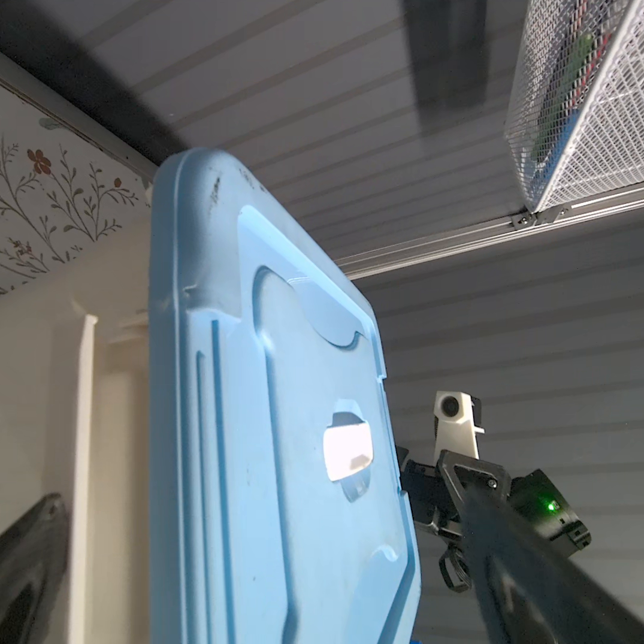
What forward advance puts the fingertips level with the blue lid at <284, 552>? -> 33 millimeters
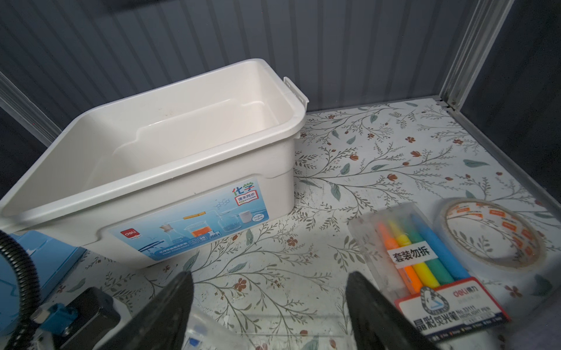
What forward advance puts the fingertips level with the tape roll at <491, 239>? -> 119 millimeters
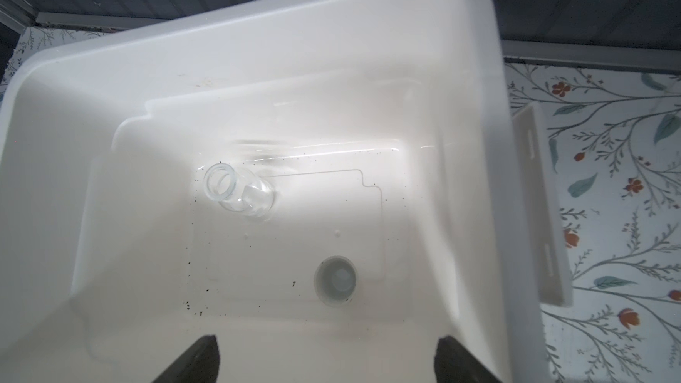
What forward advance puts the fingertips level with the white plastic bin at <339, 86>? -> 164 millimeters
